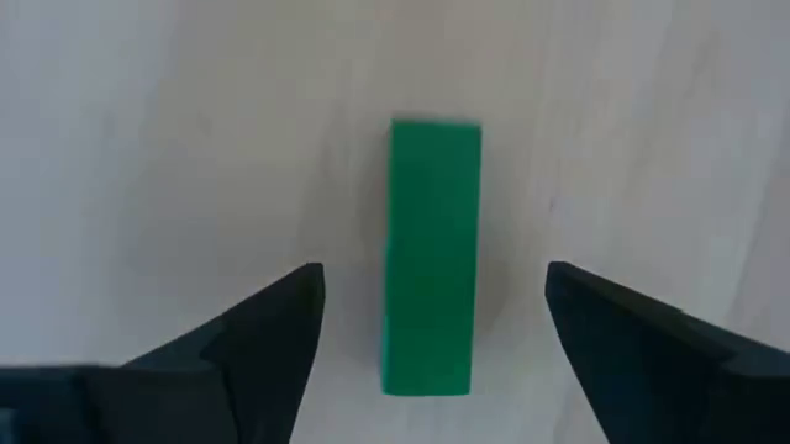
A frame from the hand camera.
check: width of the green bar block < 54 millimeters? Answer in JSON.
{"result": true}
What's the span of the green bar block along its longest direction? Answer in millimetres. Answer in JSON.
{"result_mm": 78}
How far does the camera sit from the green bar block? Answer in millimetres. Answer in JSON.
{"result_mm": 112}
